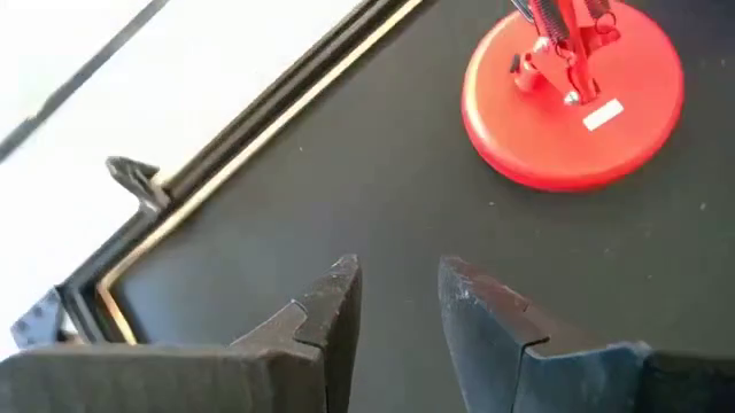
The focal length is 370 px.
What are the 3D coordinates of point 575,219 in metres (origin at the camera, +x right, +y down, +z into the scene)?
(0.154, 0.008, 0.275)

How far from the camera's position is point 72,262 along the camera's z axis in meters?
0.347

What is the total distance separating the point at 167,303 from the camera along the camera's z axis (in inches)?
13.22

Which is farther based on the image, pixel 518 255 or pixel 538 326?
pixel 518 255

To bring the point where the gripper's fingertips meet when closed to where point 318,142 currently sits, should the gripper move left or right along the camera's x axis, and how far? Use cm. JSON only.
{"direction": "left", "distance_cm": 5.6}

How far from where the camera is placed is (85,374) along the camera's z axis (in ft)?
0.112

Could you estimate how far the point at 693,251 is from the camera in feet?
0.840

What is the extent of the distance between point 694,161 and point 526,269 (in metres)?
0.141

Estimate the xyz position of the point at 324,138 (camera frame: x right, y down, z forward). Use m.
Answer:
(-0.040, -0.063, 0.329)

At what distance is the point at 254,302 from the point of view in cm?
31.8

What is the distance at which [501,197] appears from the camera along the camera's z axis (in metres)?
0.289

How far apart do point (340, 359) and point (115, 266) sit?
0.369 m

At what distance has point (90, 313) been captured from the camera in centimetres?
33.4

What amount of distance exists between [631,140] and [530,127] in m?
0.066

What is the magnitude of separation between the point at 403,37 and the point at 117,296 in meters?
0.357

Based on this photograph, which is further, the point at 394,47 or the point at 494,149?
the point at 394,47

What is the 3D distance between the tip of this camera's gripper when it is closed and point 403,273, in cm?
19.0

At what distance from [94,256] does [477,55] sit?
379mm

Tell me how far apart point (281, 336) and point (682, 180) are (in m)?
0.317

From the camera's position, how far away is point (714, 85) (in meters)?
0.269

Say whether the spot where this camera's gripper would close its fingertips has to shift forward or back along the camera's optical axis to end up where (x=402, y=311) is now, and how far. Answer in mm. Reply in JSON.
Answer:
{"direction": "forward", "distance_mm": 182}

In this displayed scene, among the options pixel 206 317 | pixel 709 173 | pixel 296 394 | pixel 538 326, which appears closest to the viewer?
pixel 296 394

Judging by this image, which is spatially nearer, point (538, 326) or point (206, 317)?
point (538, 326)

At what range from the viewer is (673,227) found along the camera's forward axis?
261 millimetres

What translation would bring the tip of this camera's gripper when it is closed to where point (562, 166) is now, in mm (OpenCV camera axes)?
(125, -49, 150)

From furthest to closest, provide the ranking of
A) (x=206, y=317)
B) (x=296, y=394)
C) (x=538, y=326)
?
(x=206, y=317) > (x=538, y=326) > (x=296, y=394)

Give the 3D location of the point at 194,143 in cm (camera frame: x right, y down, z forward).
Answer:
(-16.2, -6.1, 34.2)
